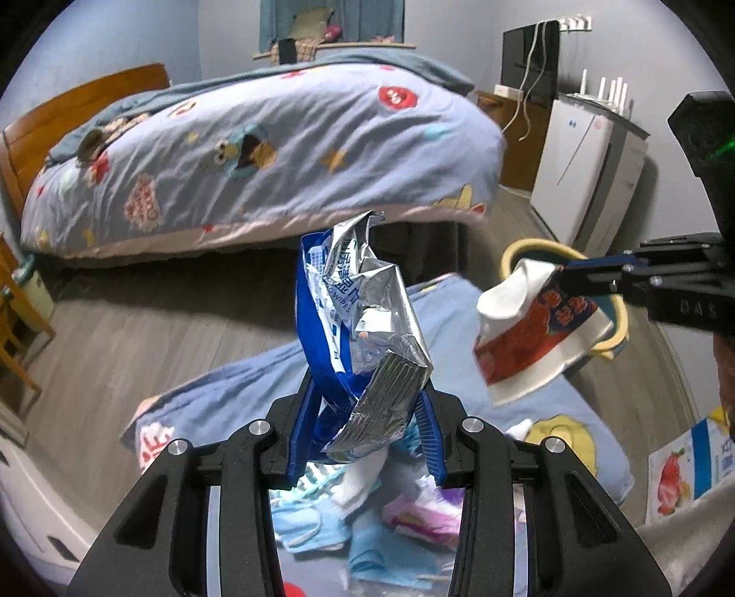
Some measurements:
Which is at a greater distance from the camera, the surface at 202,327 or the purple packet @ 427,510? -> surface at 202,327
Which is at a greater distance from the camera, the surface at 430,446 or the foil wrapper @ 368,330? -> foil wrapper @ 368,330
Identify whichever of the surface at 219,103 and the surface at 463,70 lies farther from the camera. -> surface at 463,70
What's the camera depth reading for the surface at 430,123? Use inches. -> 15.4
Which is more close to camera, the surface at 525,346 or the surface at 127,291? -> surface at 525,346
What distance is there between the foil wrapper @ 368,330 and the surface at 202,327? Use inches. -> 27.2
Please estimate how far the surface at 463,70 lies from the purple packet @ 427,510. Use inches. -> 122.9
